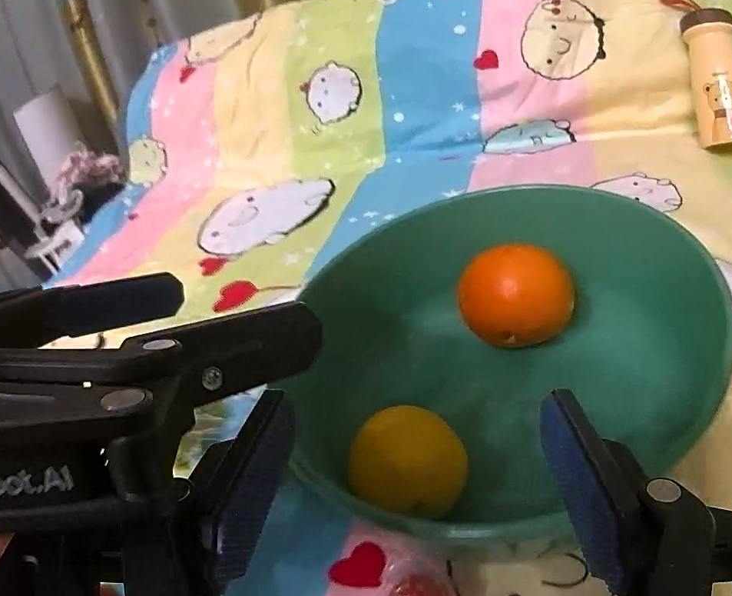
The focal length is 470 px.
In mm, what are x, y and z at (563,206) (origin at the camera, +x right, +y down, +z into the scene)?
(110, -51, 245)

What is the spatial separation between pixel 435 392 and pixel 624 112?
37.9 centimetres

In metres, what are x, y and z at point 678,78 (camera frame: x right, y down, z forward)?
(0.321, -0.228, 0.375)

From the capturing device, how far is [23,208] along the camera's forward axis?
1170mm

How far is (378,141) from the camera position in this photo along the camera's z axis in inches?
21.63

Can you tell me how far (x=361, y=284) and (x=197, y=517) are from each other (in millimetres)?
208

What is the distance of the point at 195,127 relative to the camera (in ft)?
2.045

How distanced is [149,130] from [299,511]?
2.075 feet

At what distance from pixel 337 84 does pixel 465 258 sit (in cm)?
35.6

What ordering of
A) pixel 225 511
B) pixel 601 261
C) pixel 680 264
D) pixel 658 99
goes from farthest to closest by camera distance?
pixel 658 99, pixel 601 261, pixel 680 264, pixel 225 511

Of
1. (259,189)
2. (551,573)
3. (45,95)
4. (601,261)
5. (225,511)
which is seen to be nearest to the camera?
(225,511)

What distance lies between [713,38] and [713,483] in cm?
40.0

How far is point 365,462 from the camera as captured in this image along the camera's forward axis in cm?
19.3

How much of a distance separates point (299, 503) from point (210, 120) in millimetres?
551

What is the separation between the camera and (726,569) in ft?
0.180

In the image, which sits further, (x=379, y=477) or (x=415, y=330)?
(x=415, y=330)

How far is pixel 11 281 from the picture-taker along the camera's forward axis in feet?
5.344

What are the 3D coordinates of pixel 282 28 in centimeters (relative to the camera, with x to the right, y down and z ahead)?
(-12.0, -35.3, 55.0)

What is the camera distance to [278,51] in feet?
1.801

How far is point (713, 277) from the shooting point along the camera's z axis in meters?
0.158

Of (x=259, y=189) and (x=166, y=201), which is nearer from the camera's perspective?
(x=259, y=189)

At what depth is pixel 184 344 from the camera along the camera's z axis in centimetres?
9.3

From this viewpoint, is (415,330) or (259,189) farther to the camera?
(259,189)
